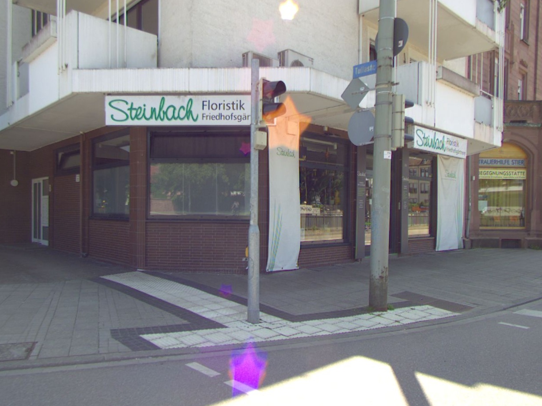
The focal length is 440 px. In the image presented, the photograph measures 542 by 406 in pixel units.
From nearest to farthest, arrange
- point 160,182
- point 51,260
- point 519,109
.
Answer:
point 160,182 → point 51,260 → point 519,109

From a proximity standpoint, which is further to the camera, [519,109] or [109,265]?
[519,109]

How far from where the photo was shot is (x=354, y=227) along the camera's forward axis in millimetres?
11578

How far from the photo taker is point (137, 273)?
882 cm

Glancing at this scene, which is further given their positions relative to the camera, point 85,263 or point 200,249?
point 85,263

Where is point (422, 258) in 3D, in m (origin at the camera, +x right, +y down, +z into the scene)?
(4.21, 1.51, 12.71)

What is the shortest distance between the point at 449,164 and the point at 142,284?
38.8 feet

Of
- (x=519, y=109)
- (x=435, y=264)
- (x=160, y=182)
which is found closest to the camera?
(x=160, y=182)

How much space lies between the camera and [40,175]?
13.9 m

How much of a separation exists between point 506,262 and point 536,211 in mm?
6511

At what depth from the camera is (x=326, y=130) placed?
10.7m

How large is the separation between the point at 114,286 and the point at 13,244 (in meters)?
8.47

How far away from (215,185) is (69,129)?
463cm

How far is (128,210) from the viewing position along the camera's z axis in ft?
31.4

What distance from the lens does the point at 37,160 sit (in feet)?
46.7

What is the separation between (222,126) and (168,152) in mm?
1731

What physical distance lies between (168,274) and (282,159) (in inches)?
133

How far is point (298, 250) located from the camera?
32.5 ft

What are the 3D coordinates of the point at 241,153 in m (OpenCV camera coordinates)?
(-0.70, -1.12, 10.25)

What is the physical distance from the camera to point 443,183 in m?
15.3

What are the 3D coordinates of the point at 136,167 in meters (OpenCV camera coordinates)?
(-2.95, -0.76, 9.38)

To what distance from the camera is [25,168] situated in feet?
48.6

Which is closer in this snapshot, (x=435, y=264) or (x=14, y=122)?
(x=14, y=122)
